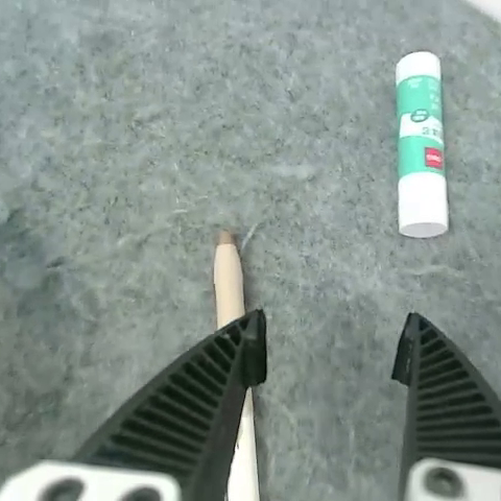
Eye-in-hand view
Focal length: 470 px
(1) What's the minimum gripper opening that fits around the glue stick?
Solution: 2.0 cm
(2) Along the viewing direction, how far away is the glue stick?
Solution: 20.2 cm
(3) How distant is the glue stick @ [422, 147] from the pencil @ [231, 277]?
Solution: 9.8 cm
